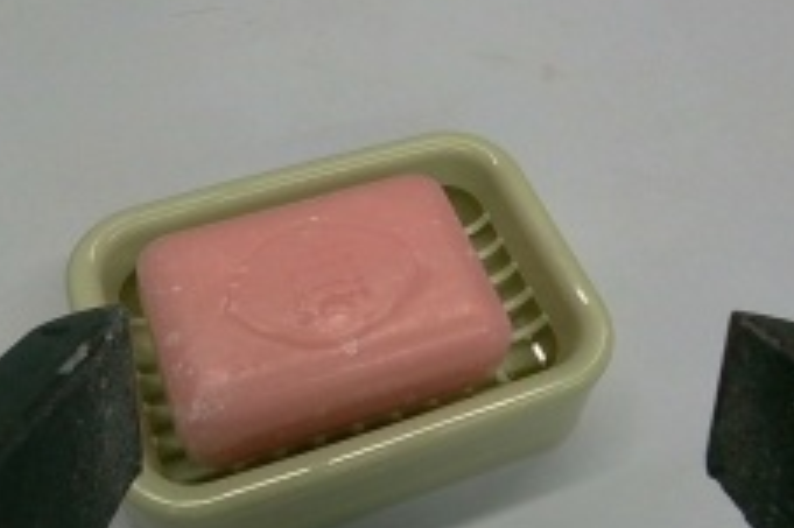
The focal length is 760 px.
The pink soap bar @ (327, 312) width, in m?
roughly 0.074 m
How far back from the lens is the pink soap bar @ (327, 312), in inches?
The depth is 6.5 in.
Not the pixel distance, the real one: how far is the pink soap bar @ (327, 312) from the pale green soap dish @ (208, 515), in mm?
About 49 mm apart.
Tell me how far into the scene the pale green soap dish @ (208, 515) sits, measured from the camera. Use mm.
I'd say 158 mm.
